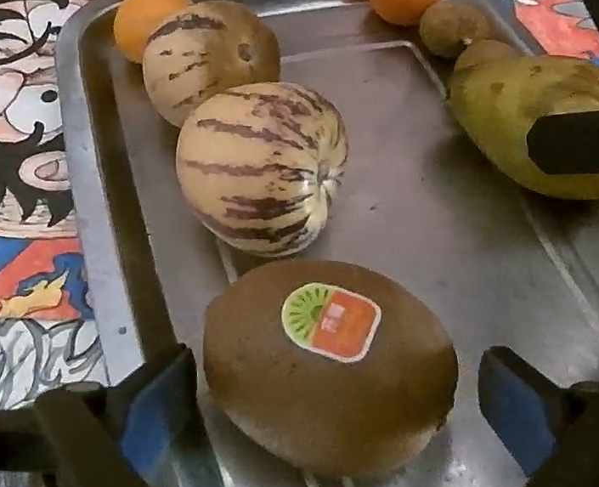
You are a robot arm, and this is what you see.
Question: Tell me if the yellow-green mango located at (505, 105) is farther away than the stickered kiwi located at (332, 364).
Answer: yes

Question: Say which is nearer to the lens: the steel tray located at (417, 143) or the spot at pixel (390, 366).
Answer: The spot at pixel (390, 366), by the look of it.

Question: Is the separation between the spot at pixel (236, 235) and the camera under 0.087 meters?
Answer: no

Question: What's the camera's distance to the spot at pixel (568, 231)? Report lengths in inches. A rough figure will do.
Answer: Maybe 9 inches.

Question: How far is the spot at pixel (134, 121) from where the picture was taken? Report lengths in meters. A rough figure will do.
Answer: About 0.23 meters from the camera.

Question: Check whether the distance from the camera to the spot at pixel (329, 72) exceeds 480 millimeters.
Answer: no

